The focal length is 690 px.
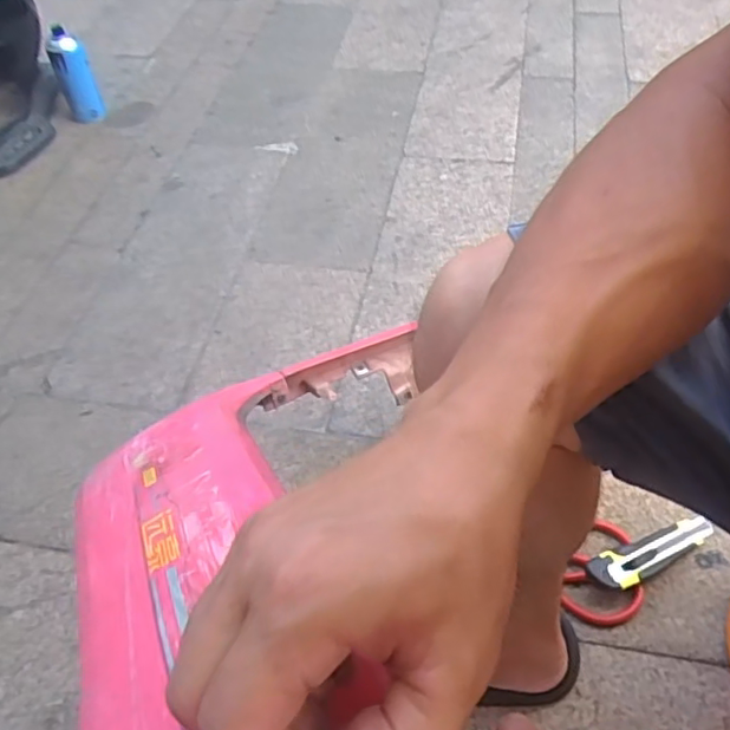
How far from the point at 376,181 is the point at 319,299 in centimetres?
26.1

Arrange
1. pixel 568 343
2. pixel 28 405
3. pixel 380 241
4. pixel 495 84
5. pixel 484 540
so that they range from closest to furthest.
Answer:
pixel 484 540, pixel 568 343, pixel 28 405, pixel 380 241, pixel 495 84

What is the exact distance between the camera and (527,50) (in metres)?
1.325

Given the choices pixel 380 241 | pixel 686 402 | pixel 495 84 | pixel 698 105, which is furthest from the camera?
pixel 495 84

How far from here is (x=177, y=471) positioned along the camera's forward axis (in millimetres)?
392

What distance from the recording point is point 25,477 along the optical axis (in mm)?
809

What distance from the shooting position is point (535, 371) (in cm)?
22.7

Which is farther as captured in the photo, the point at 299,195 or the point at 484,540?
the point at 299,195

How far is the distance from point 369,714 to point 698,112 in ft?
0.833

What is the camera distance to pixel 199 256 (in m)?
1.026

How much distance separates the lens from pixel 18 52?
1133 millimetres

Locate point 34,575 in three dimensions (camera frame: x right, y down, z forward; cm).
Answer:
(-35.0, 22.3, 72.7)

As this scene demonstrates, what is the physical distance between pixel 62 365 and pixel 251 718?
82.9 centimetres

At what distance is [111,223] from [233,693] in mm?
1024

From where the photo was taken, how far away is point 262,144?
3.911ft

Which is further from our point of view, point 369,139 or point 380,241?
point 369,139

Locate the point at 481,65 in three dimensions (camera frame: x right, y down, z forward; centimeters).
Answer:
(22.2, -57.2, 131.0)

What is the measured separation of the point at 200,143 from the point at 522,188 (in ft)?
1.845

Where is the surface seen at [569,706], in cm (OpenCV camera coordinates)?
(18.7, 31.3, 62.7)

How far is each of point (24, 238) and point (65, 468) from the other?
42.8 cm

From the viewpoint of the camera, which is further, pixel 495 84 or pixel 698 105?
pixel 495 84

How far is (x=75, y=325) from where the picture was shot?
95.0 centimetres

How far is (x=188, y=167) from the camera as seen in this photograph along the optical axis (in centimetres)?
116.7
